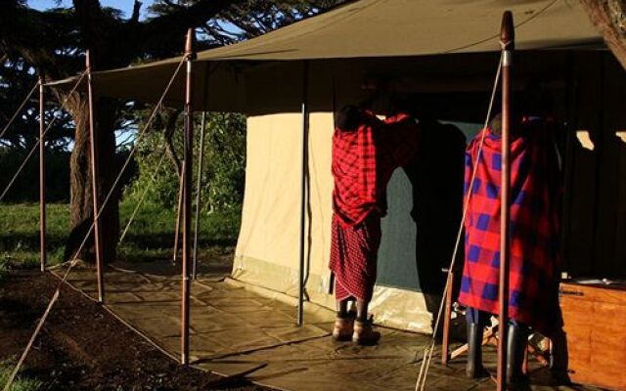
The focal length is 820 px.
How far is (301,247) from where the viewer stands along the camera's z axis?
5.89m

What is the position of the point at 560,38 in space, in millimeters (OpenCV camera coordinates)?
(1209, -766, 3996)

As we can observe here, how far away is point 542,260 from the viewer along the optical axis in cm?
410

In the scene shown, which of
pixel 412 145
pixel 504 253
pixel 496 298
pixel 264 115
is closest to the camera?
pixel 504 253

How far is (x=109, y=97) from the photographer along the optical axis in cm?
813

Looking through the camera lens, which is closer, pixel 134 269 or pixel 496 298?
pixel 496 298

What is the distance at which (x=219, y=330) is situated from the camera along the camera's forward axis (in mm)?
5562

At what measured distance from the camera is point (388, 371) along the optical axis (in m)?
4.63

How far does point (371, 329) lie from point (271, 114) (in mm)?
2469

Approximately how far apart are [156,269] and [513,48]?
223 inches

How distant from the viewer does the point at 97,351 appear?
504 cm

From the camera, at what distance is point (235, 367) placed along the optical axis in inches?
184

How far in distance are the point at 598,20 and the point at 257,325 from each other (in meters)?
3.54

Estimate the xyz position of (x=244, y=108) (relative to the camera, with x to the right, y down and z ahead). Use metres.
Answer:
(-0.77, -0.97, 9.19)

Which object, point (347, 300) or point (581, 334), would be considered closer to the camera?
point (581, 334)

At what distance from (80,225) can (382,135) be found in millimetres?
4201

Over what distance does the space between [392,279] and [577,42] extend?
233 cm

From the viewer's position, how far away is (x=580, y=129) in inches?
195

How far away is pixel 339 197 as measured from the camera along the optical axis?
17.2 ft

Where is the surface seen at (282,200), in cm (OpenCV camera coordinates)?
(-25, 4, 677)

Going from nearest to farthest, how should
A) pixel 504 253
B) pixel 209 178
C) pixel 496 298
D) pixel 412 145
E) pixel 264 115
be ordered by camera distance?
pixel 504 253 → pixel 496 298 → pixel 412 145 → pixel 264 115 → pixel 209 178

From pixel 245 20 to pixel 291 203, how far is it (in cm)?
917
